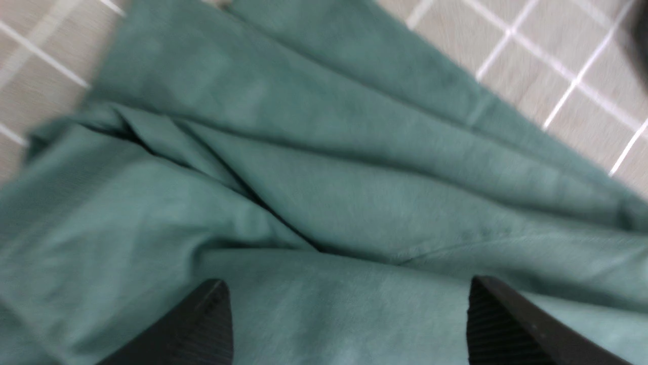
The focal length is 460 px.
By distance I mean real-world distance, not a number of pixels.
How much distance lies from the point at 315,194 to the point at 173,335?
14.6 centimetres

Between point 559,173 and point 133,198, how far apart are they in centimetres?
21.3

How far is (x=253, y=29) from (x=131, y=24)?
0.062 m

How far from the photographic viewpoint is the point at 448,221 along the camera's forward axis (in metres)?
0.231

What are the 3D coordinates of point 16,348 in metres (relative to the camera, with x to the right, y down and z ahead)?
(-0.149, 0.074, 0.216)

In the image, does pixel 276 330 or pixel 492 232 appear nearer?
pixel 276 330

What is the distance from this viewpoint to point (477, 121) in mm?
236

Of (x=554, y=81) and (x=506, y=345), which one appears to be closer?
(x=506, y=345)

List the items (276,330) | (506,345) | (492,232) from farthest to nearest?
(492,232), (276,330), (506,345)

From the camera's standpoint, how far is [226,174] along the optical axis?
231mm

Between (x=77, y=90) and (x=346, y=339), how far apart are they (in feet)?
0.588

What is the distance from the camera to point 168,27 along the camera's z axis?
23.4cm

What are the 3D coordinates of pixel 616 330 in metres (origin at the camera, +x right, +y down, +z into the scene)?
(0.143, 0.071, 0.234)

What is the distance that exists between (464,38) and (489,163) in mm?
69

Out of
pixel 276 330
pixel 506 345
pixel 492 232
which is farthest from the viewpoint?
pixel 492 232

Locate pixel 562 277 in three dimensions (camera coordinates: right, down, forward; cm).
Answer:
(11.8, 4.4, 23.8)

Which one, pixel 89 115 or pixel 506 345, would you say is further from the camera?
pixel 89 115

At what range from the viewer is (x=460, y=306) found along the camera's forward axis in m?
0.214

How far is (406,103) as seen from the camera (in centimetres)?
23.6

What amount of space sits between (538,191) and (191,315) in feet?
0.650

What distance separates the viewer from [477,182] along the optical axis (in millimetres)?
234

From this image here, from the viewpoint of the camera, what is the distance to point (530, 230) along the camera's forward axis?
0.770 feet

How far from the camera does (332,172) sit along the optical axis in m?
0.229
